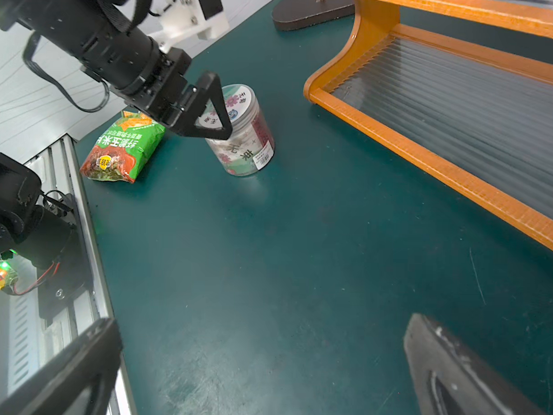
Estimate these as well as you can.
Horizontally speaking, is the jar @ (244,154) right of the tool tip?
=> no
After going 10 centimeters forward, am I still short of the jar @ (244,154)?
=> yes
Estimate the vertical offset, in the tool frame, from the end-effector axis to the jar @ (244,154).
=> down by 7.9 centimeters
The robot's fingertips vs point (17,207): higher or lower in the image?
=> lower
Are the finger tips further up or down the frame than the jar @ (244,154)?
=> down
